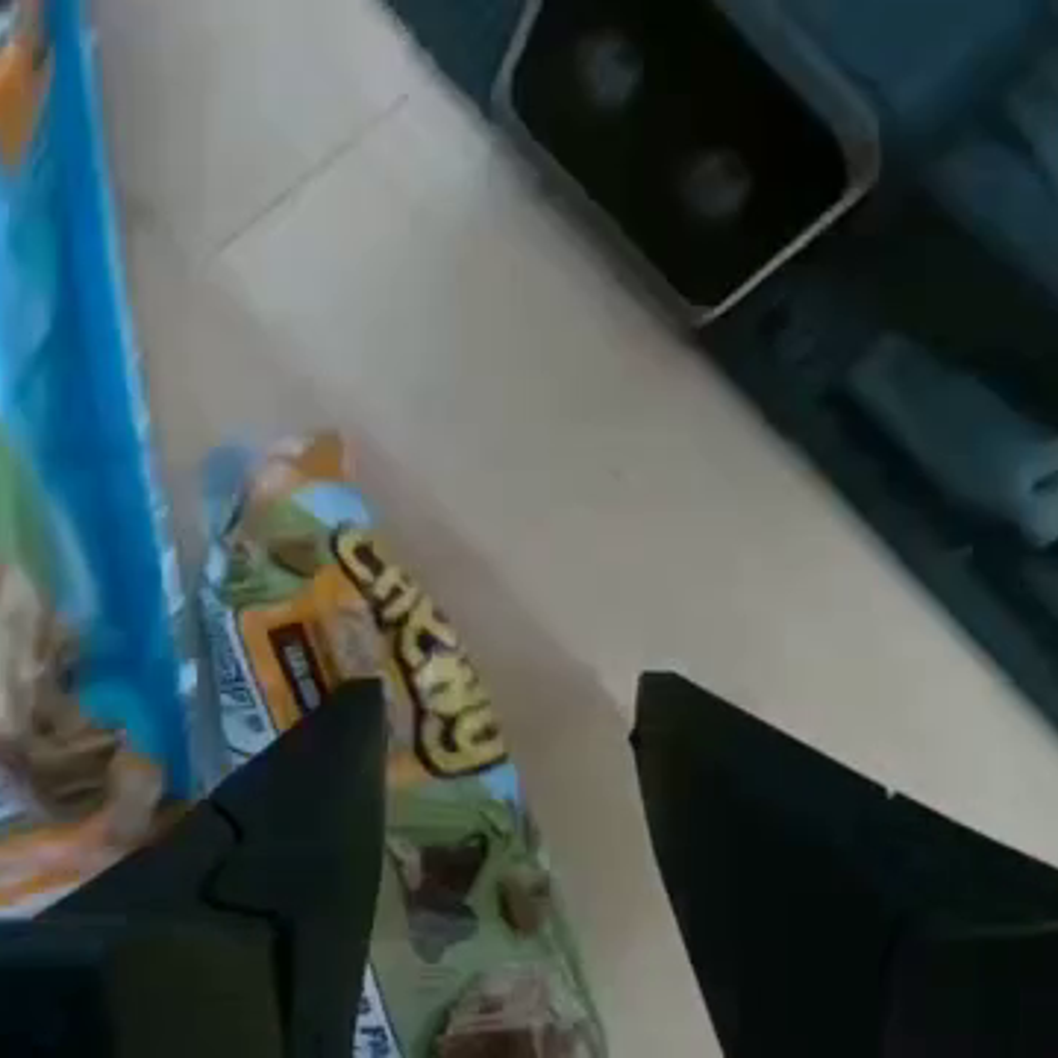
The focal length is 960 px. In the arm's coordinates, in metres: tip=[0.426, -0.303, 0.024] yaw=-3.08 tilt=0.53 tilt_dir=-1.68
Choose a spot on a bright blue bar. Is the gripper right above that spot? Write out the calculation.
Bright blue bar: pixel (13, 442)
Spot straight below the gripper: (490, 705)
Gap right in the image ≈ -0.055 m
Gap up in the image ≈ 0.029 m
Image right, in the arm's axes = (cos(yaw), sin(yaw)) = (cos(-3.08), sin(-3.08)) = (-0.998, -0.062)
Image up, in the arm's axes = (-sin(yaw), cos(yaw)) = (0.062, -0.998)
Move = gap right × image right + gap up × image up = -0.055 × (-0.998, -0.062) + 0.029 × (0.062, -0.998) = (0.057, -0.026) m
New position = tip + move = (0.426, -0.303) + (0.057, -0.026) = (0.483, -0.329) m
Length of the move = √(0.057² + (-0.026)²) = 0.063 m
Lined up (within 0.02 m)? 0.063 ≥ 0.02, so no
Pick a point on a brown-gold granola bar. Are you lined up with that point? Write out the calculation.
Brown-gold granola bar: pixel (409, 733)
Spot straight below the gripper: (490, 705)
Gap right in the image ≈ -0.010 m
Gap up in the image ≈ -0.003 m
Image right, in the arm's axes = (cos(yaw), sin(yaw)) = (cos(-3.08), sin(-3.08)) = (-0.998, -0.062)
Image up, in the arm's axes = (-sin(yaw), cos(yaw)) = (0.062, -0.998)
Move = gap right × image right + gap up × image up = -0.010 × (-0.998, -0.062) + (-0.003) × (0.062, -0.998) = (0.010, 0.004) m
New position = tip + move = (0.426, -0.303) + (0.010, 0.004) = (0.436, -0.299) m
Length of the move = √(0.010² + 0.004²) = 0.011 m
Lined up (within 0.02 m)? 0.011 < 0.02, so yes
